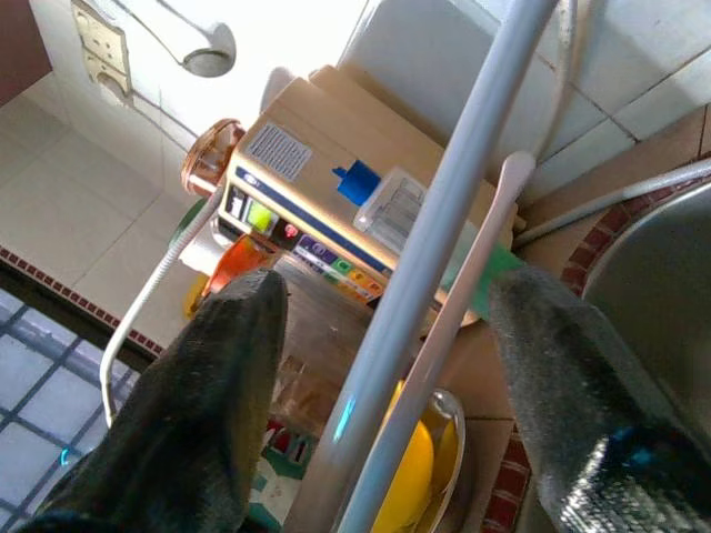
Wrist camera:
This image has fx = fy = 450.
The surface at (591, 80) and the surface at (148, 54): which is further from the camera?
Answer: The surface at (148, 54)
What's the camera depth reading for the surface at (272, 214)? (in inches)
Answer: 17.1 inches
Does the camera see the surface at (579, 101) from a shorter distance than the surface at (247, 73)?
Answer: Yes
